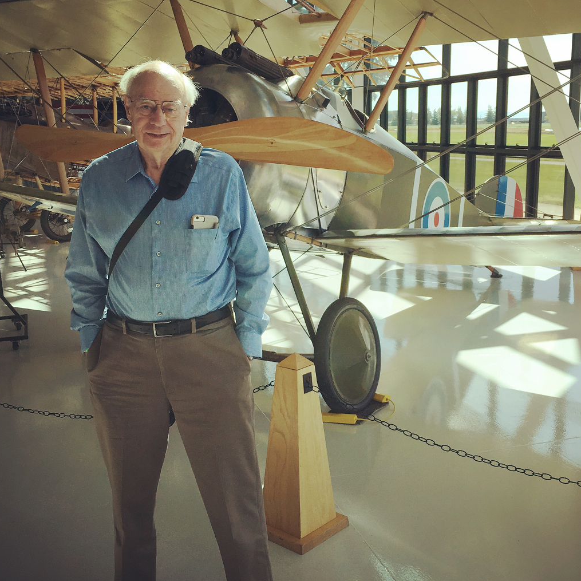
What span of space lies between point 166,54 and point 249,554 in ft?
17.8

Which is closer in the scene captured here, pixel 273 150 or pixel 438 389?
pixel 273 150

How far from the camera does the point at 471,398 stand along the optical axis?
3774 mm

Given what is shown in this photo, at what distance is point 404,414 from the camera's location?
3.57 m

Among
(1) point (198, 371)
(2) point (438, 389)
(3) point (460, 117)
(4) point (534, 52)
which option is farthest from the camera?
(3) point (460, 117)

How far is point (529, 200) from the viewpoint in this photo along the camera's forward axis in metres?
10.3

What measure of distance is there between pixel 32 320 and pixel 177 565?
437cm

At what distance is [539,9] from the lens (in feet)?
12.6

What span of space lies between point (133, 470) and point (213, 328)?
501mm

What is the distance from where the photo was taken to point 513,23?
406 centimetres

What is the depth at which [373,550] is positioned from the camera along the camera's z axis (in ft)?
7.30

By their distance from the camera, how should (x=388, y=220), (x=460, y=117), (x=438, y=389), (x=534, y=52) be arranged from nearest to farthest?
(x=438, y=389) → (x=388, y=220) → (x=534, y=52) → (x=460, y=117)

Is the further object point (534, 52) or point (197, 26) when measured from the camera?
point (534, 52)

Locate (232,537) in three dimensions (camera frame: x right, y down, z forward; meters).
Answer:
(-0.17, 0.71, 1.61)

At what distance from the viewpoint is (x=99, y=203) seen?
1519 millimetres

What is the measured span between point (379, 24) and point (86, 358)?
4.02 meters

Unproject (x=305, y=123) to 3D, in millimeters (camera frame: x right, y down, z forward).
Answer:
(65, -722, 2393)

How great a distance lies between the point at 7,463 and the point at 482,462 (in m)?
2.49

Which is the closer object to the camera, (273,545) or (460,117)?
(273,545)

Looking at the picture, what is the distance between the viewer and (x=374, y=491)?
2662mm

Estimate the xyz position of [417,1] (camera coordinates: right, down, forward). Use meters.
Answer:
(0.92, -2.09, 3.96)

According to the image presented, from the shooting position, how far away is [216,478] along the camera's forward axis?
1591mm

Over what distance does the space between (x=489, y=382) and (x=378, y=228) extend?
157cm
